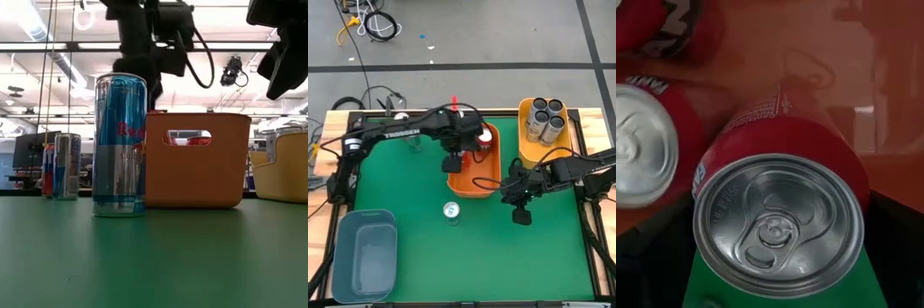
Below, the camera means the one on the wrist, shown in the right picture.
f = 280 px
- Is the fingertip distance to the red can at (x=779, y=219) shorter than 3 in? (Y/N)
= Y
